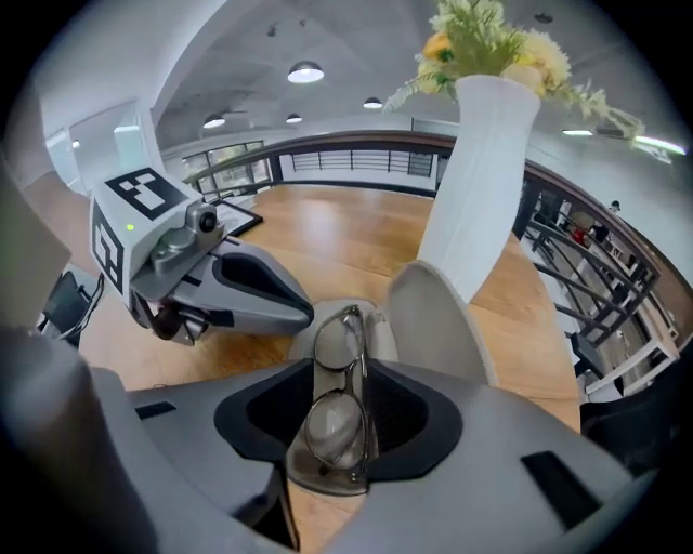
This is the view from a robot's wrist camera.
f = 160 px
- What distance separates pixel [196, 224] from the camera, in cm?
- The depth is 10.0 cm.
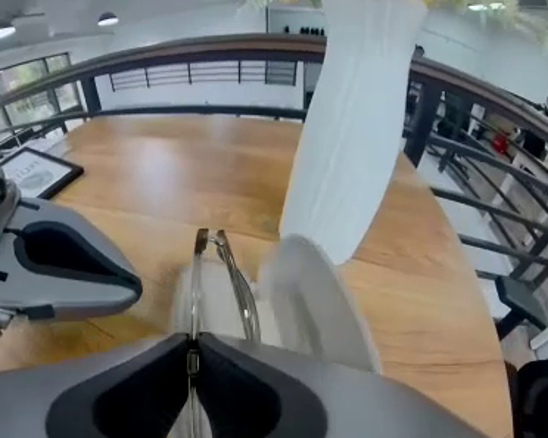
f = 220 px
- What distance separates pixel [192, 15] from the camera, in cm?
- The depth is 425.0 cm.
